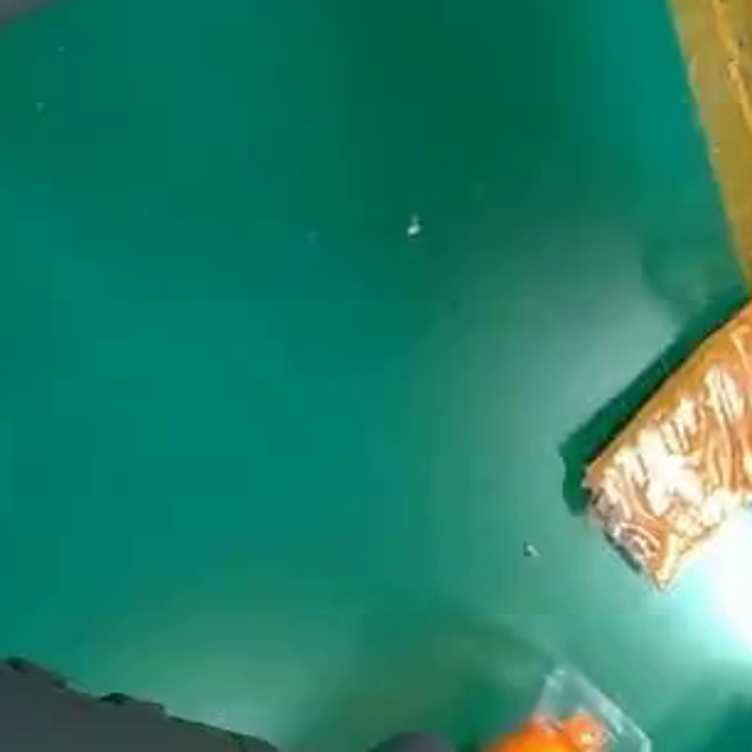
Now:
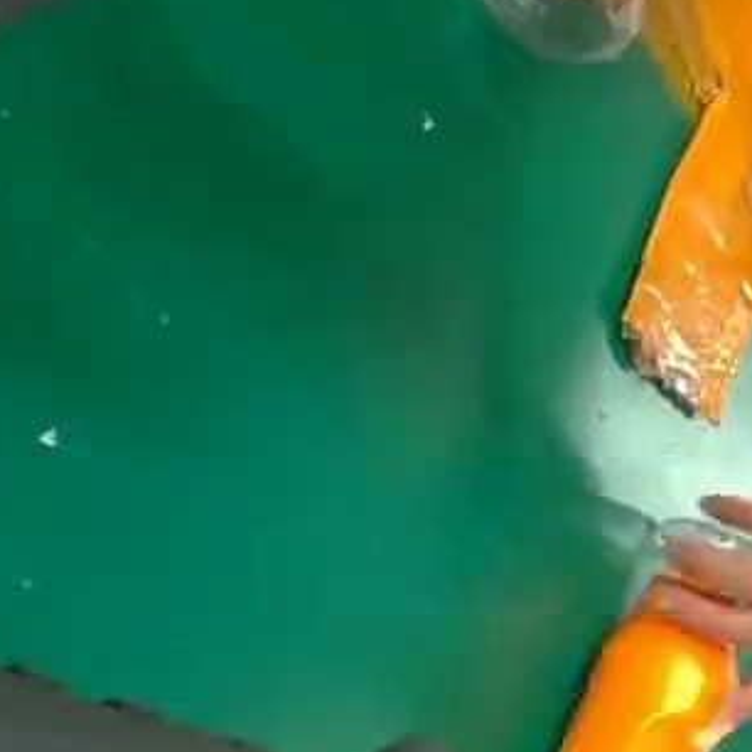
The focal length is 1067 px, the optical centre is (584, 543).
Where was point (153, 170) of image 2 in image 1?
[23, 204]
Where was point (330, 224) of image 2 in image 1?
[248, 304]
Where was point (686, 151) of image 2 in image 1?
[733, 316]
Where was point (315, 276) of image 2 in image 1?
[210, 352]
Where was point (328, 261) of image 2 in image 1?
[232, 341]
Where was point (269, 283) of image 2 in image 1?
[144, 349]
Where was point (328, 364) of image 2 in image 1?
[197, 443]
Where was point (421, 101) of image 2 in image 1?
[412, 203]
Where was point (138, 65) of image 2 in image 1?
[38, 88]
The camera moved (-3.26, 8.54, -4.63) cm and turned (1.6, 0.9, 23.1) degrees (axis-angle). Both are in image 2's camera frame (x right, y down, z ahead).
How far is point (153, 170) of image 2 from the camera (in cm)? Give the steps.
Same point in image 1: (23, 204)
Lens distortion: small
Corrected for the turn = (23, 204) rotated by (-1.6, -0.9, -23.1) degrees = (-78, 483)
Disparity in y = 483 - 170 = 313 px
Pixels from centre = 483 - 543 = -60 px
Depth = (focal length * move down - pixels from centre * move ahead) / disparity = (1067 * 8.54 - (-60) * (-4.63)) / 313 = (9112.18 - 277.8) / 313 = 8834.38 / 313 = 28.2 cm
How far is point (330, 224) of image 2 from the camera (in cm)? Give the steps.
Same point in image 1: (248, 304)
Lens distortion: small
Corrected for the turn = (248, 304) rotated by (-1.6, -0.9, -23.1) degrees = (170, 487)
Disparity in y = 487 - 224 = 263 px
Pixels from centre = 487 - 543 = -56 px
Depth = (focal length * move down - pixels from centre * move ahead) / disparity = (1067 * 8.54 - (-56) * (-4.63)) / 263 = (9112.18 - 259.28) / 263 = 8852.9 / 263 = 33.7 cm
